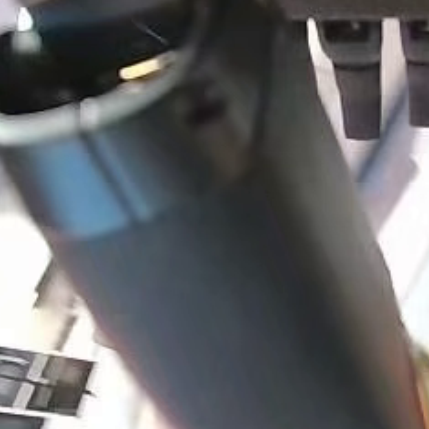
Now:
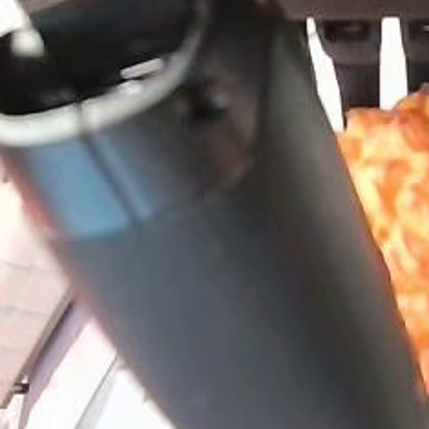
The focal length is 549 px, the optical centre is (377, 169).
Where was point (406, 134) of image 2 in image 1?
out of view
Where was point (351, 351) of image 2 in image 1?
on the gripper
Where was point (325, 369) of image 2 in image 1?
on the gripper
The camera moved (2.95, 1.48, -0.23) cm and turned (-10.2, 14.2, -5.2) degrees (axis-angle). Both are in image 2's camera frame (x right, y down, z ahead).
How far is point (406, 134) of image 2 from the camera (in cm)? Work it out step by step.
In image 1: out of view, so can't triangulate
Estimated depth: about 13.4 cm
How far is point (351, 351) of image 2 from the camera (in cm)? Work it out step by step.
In image 1: it moves with the camera, so can't triangulate
Estimated depth: about 6.9 cm
